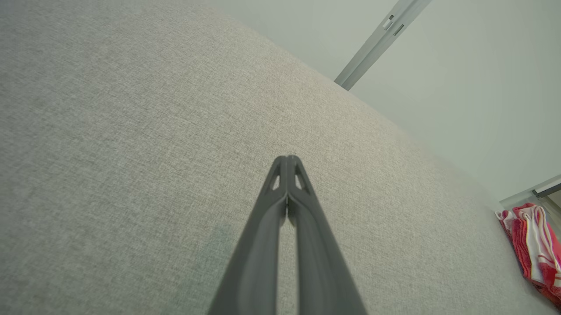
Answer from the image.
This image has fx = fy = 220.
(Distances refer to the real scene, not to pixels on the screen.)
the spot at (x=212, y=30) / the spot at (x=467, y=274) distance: 43.0 centimeters
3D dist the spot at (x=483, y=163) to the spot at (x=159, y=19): 103.6 centimeters
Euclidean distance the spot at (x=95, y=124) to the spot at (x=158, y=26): 14.7 centimeters
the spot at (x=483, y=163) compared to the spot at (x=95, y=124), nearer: the spot at (x=95, y=124)
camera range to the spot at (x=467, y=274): 24.2 centimeters
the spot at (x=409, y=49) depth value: 56.7 centimeters
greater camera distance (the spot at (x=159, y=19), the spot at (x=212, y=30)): the spot at (x=212, y=30)
